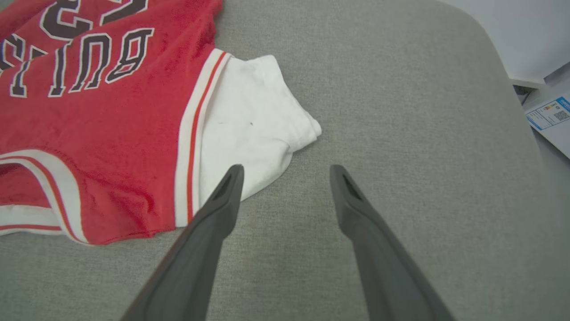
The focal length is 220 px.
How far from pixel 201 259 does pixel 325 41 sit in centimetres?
25.3

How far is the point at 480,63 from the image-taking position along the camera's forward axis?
26.9 centimetres

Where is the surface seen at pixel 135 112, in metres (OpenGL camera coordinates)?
(-0.127, 0.039, -0.183)

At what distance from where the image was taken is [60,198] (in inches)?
5.52

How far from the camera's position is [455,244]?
0.589ft

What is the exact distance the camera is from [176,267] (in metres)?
0.061

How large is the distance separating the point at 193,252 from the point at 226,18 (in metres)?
0.263

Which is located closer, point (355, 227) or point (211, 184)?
point (355, 227)

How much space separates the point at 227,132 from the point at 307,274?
0.421 feet

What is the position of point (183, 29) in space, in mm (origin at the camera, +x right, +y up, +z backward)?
(-103, 132, -220)

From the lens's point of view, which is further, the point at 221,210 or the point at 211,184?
the point at 211,184

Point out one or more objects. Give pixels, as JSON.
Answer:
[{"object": "printed label", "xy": [550, 113]}]

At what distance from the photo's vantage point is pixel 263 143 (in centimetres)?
17.6

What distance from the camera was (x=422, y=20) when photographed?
0.946ft

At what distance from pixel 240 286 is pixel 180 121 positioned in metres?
0.137

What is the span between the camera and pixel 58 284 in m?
0.147

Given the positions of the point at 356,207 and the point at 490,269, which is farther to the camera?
the point at 490,269

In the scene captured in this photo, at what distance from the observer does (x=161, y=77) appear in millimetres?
193
